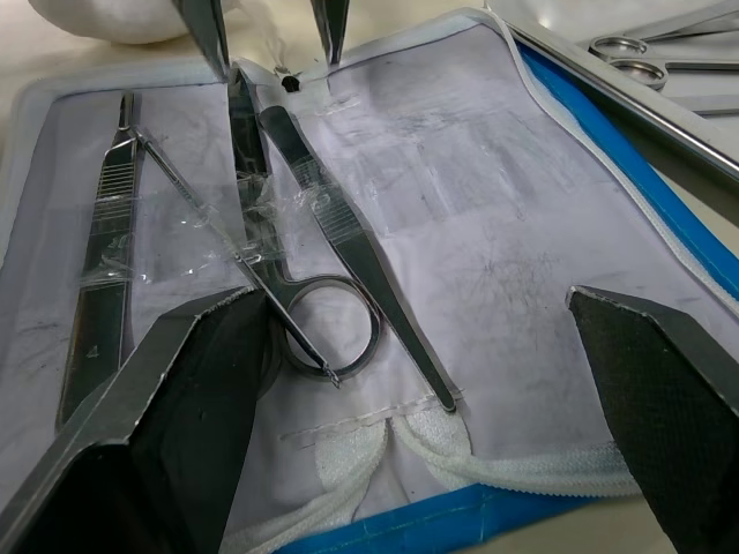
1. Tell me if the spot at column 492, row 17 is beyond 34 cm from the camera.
Nope.
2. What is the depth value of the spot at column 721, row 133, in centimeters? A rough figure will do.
12 cm.
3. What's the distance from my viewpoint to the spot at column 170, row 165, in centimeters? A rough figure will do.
13 cm.
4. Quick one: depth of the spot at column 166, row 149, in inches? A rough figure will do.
5 in.
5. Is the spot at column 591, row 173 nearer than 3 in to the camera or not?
Nope.
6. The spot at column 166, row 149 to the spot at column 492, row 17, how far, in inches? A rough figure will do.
5 in.
